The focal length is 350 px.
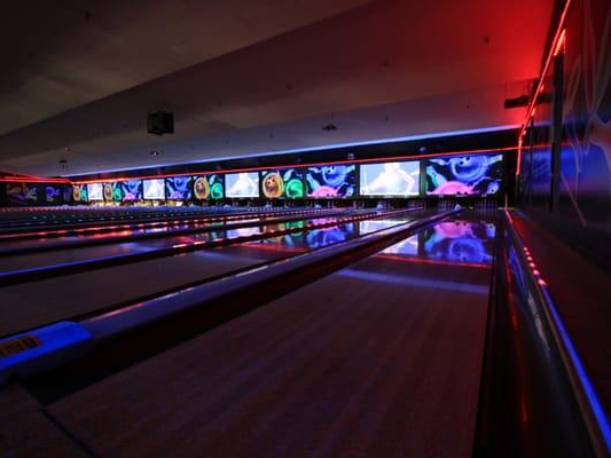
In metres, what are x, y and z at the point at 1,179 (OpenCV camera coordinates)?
(-14.13, -2.31, 15.54)

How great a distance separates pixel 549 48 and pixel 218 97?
14.1 ft

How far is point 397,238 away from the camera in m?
3.24

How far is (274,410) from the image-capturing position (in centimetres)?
58

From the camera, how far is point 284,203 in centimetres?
1193

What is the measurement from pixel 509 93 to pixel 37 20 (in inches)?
248

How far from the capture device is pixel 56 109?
553 cm

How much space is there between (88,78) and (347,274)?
4483mm

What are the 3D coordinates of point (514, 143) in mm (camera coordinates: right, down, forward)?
(4864, -1995, 8365)

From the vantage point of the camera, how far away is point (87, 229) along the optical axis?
4102 millimetres

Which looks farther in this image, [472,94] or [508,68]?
[472,94]

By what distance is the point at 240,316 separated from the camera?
1095 millimetres

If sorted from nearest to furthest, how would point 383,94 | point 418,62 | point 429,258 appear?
point 429,258, point 418,62, point 383,94

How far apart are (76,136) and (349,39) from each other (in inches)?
298

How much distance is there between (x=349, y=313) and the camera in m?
1.12

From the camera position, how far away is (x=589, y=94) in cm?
206

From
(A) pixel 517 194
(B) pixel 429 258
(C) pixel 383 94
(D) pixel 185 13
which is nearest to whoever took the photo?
(B) pixel 429 258

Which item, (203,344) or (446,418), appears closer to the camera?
(446,418)

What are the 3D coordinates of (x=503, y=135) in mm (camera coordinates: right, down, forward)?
(4663, -2201, 8426)

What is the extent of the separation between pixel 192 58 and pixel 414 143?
6980mm

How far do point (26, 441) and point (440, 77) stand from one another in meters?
5.21

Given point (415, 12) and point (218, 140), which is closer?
point (415, 12)

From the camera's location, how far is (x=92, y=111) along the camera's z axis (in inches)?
244
